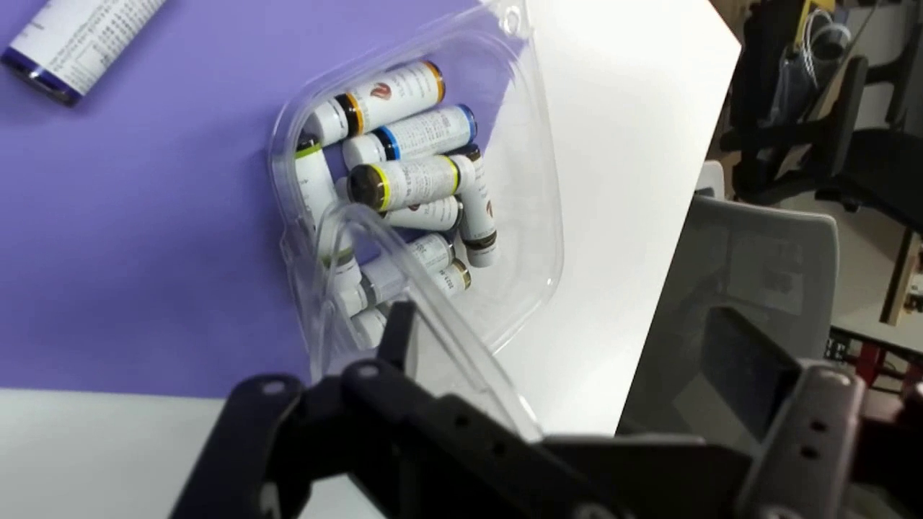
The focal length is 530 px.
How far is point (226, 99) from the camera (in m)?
0.238
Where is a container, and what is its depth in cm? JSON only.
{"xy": [476, 42], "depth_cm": 32.4}
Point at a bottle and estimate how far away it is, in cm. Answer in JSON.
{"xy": [405, 91], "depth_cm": 27.6}
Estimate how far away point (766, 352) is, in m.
0.129
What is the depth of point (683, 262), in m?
0.916
